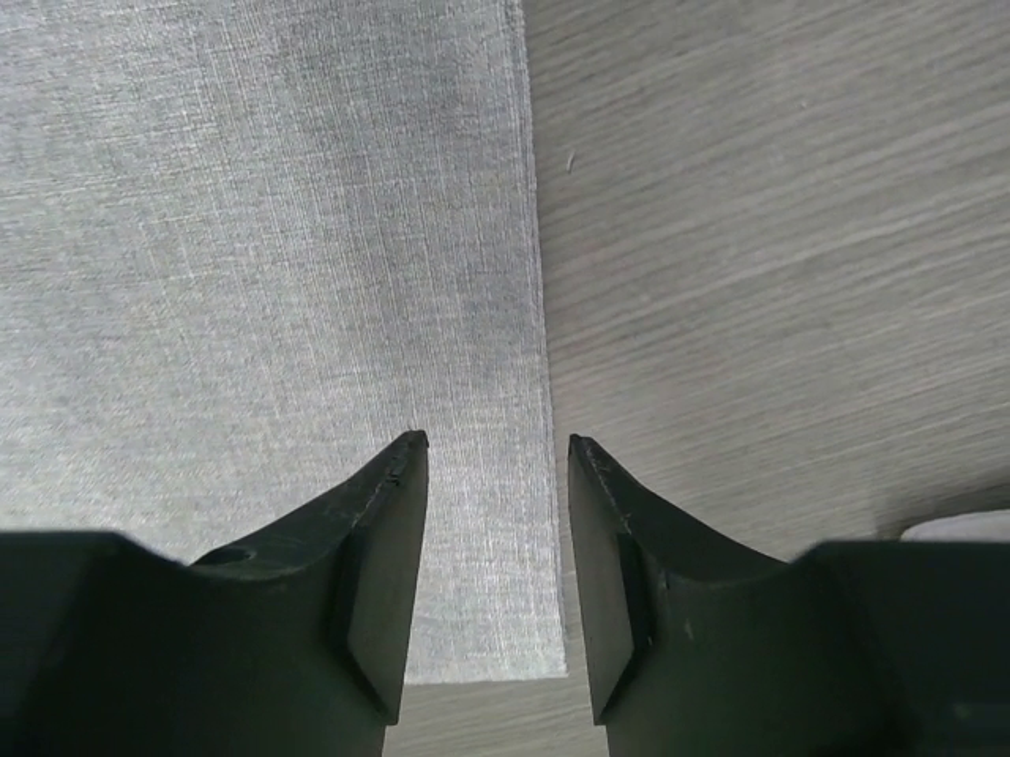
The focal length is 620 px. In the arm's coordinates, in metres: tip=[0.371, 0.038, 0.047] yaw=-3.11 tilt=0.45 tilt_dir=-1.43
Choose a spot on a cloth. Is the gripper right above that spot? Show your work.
Cloth: pixel (272, 261)
Where the gripper would land: (503, 394)
Error right in the picture ≈ -0.061 m
Error up in the picture ≈ 0.039 m
Picture right, in the arm's axes = (cos(yaw), sin(yaw)) = (cos(-3.11), sin(-3.11)) = (-1.000, -0.032)
Picture up, in the arm's axes = (-sin(yaw), cos(yaw)) = (0.032, -1.000)
Move = error right × picture right + error up × picture up = -0.061 × (-1.000, -0.032) + 0.039 × (0.032, -1.000) = (0.062, -0.037) m
New position = tip + move = (0.371, 0.038) + (0.062, -0.037) = (0.433, 0.001) m
Distance to move = √(0.062² + (-0.037)²) = 0.072 m
Lined up (within 0.02 m)? 0.072 ≥ 0.02, so no
